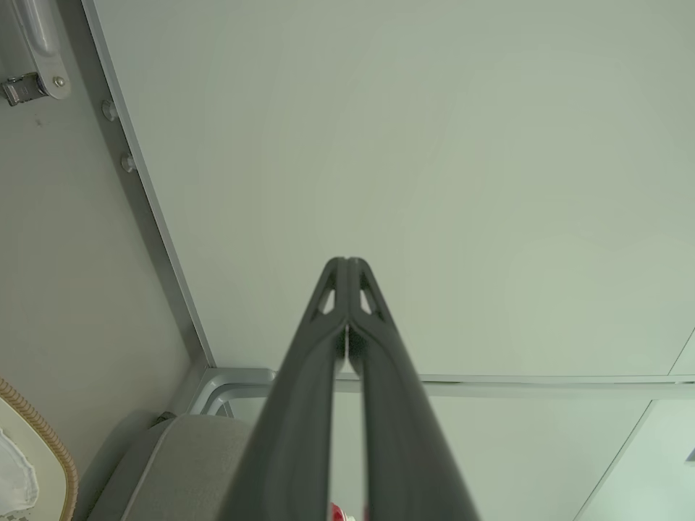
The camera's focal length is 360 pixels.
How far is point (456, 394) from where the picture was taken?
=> 85.4 cm
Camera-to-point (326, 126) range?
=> 54.2 cm
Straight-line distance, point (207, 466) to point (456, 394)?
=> 56.2 cm
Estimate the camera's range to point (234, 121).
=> 54.4 cm
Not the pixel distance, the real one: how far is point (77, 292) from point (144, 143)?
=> 26.4 cm
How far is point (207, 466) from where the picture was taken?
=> 56.8 cm
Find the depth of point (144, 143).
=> 57.2 cm
